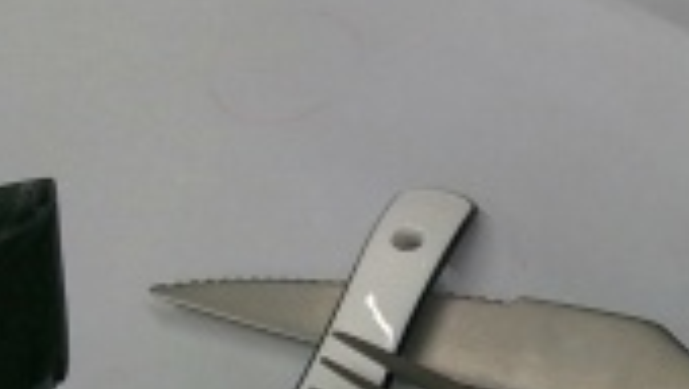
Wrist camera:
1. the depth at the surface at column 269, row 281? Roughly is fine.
18 cm
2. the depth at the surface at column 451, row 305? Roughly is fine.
17 cm
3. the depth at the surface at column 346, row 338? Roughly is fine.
15 cm
